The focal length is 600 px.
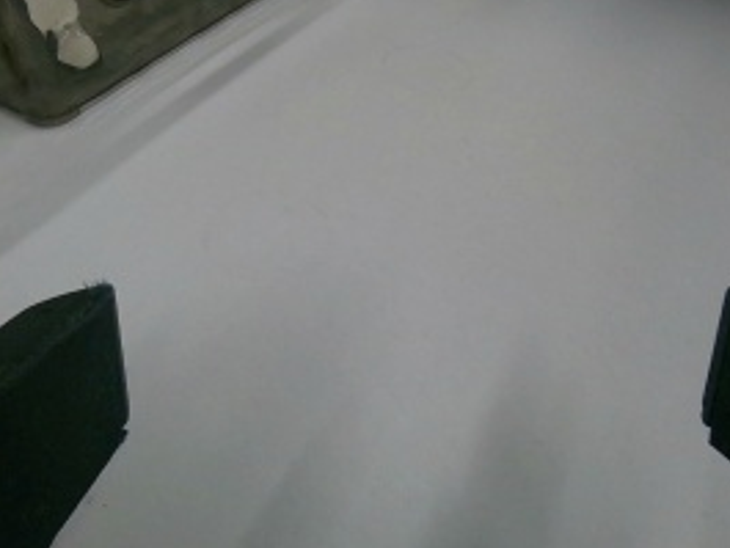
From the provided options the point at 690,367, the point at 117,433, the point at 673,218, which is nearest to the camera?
the point at 117,433

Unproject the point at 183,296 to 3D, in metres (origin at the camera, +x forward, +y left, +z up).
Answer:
(0.170, 0.052, -0.006)

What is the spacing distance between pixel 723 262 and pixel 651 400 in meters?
0.069

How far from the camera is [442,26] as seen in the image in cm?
29.0

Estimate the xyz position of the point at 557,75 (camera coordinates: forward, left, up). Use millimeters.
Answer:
(271, -87, 90)

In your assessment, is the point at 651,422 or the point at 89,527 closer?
the point at 89,527

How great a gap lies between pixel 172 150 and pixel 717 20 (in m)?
0.301

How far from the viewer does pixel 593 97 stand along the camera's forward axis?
26.2cm

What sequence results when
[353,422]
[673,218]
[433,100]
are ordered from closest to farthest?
1. [353,422]
2. [673,218]
3. [433,100]

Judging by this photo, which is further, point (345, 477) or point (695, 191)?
point (695, 191)

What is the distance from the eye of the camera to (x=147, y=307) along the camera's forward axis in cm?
16.6

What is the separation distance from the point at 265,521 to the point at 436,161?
0.140 meters

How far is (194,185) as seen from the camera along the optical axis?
19.9cm

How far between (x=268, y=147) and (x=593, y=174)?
0.122 metres

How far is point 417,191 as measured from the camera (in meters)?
0.210

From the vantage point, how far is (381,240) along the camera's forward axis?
0.192 m

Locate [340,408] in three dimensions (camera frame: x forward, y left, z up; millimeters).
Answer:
(153, 6, -34)

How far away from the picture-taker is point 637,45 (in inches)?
11.72

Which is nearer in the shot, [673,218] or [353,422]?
[353,422]

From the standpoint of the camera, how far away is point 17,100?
0.666 ft

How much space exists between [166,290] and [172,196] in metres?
0.039

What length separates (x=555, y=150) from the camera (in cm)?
23.4

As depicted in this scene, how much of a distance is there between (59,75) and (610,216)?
197 mm
